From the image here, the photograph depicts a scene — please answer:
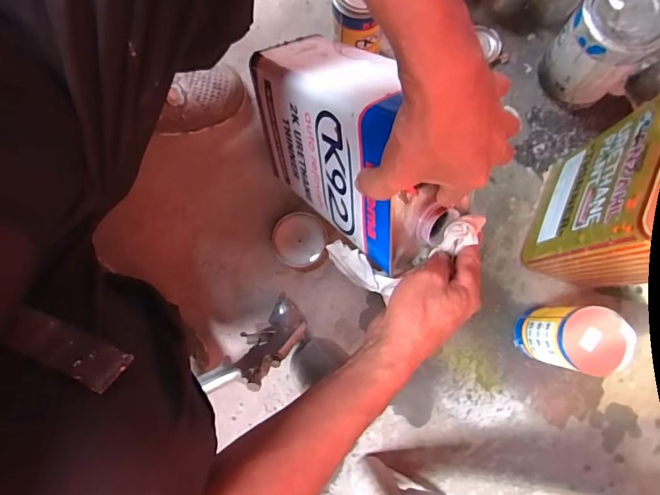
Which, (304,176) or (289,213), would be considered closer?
(304,176)

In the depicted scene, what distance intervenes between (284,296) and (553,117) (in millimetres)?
478

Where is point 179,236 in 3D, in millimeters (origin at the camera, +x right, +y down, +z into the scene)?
(-221, -16, 605)

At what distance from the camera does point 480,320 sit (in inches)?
22.73

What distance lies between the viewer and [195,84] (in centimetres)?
59.3

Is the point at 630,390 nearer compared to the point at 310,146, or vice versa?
the point at 310,146

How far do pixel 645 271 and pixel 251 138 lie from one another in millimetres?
555

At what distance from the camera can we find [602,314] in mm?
448

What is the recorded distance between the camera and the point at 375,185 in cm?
31.2

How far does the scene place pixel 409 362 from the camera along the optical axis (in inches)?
12.77

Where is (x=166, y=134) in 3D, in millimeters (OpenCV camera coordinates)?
(-245, -169, 615)

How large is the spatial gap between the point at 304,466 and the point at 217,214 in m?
0.411

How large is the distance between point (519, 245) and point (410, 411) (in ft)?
0.922

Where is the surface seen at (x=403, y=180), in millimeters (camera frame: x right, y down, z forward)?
(52, -48, 289)

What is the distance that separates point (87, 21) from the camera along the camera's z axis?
0.335 meters

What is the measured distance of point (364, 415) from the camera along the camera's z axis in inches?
12.22

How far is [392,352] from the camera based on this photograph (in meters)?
0.325

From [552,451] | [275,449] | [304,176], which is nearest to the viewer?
[275,449]

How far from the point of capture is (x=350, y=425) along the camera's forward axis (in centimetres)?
30.6

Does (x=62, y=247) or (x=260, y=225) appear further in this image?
(x=260, y=225)

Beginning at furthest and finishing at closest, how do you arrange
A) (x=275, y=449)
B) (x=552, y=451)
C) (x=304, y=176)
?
(x=552, y=451) > (x=304, y=176) > (x=275, y=449)

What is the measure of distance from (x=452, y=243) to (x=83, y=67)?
0.360 m

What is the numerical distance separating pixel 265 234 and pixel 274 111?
0.672 feet
